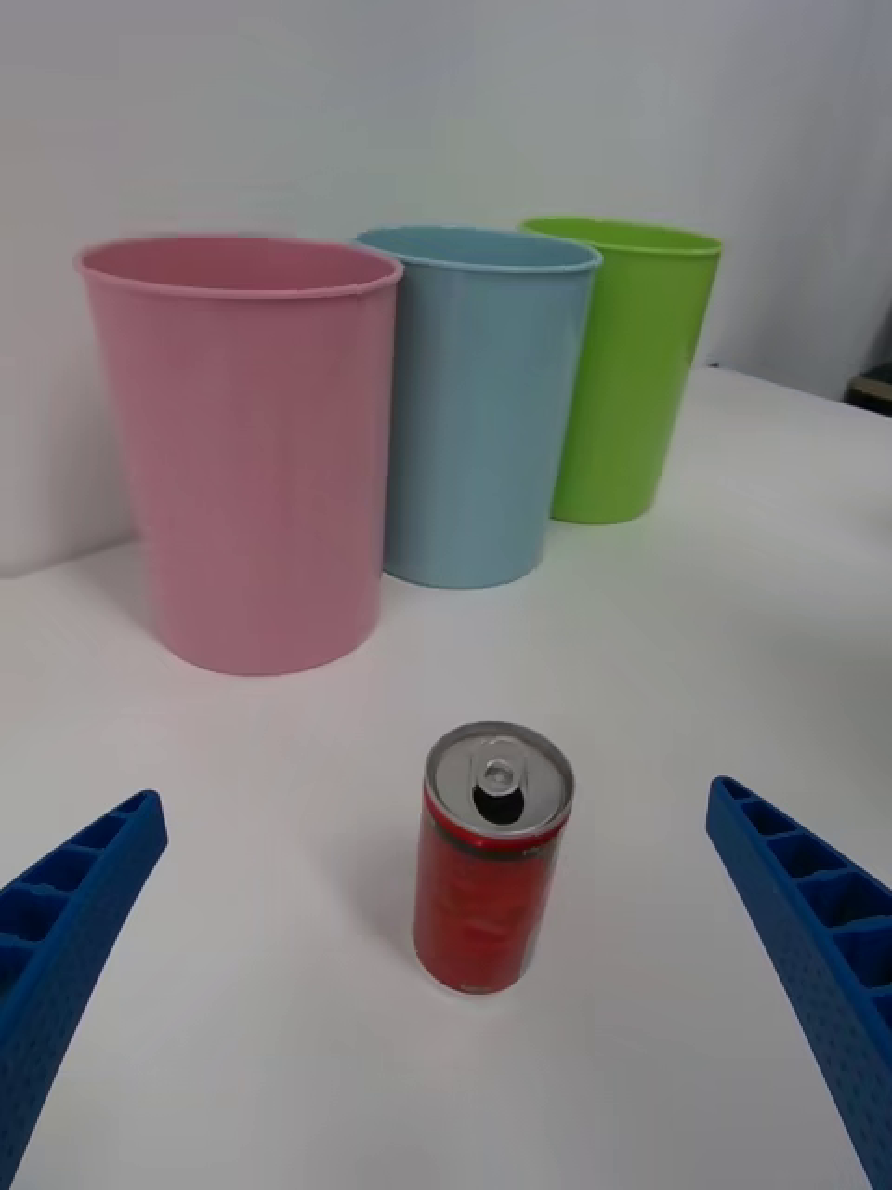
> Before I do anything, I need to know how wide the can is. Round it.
roughly 5 cm
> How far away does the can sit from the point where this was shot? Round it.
24 cm.
